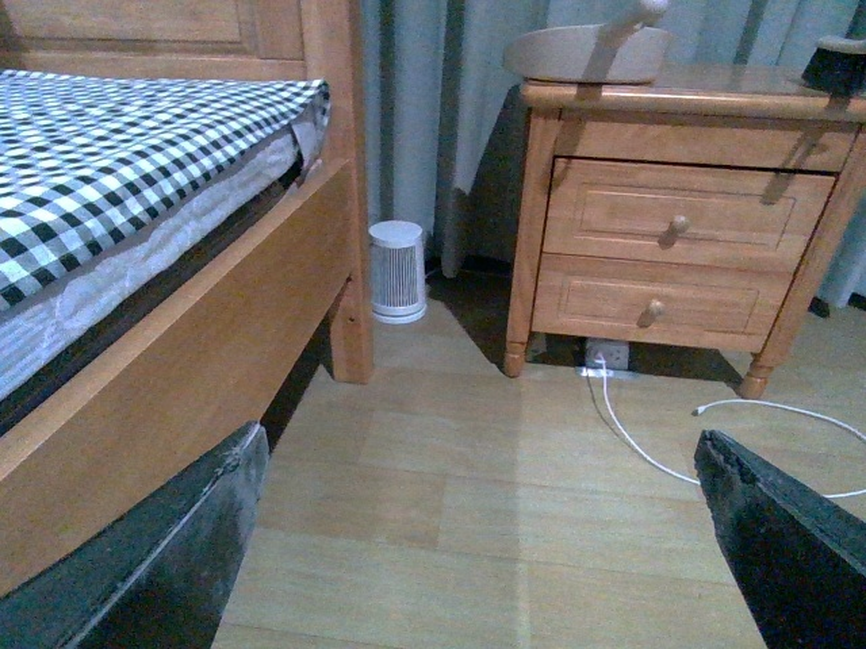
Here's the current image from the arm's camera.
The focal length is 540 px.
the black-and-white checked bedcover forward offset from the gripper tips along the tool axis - 29 cm
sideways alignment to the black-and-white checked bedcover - 23 cm left
